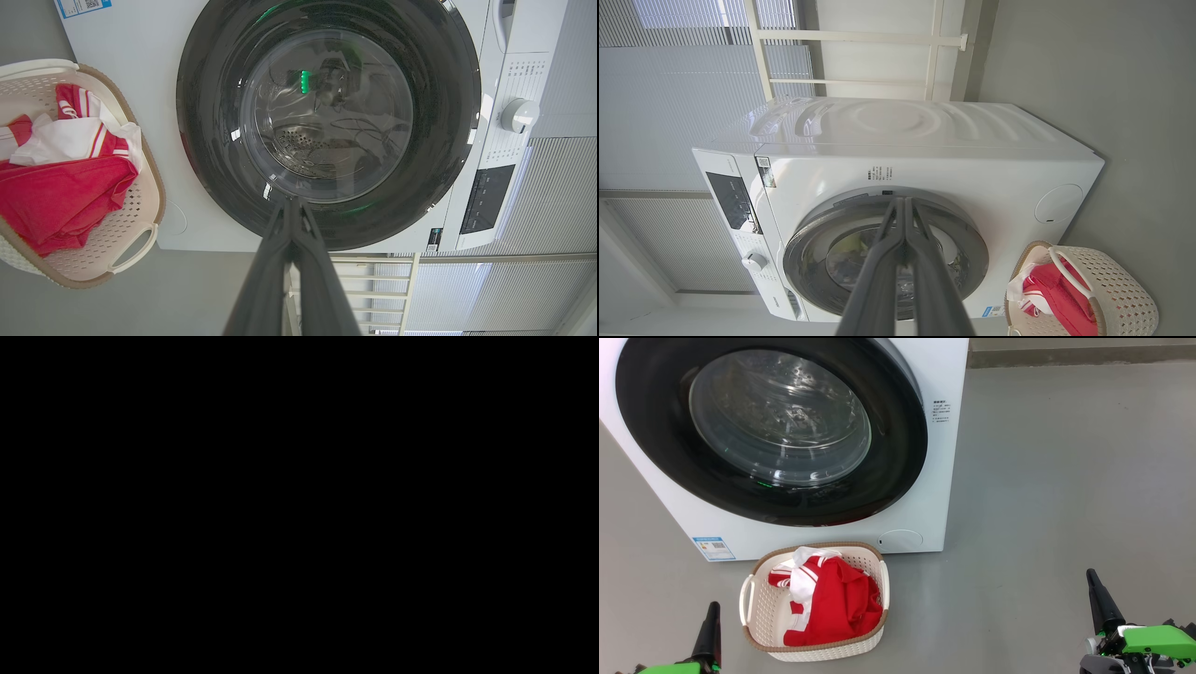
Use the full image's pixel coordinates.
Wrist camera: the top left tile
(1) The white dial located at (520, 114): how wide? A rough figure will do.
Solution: 4 cm.
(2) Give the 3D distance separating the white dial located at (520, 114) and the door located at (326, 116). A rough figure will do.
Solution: 28 cm.
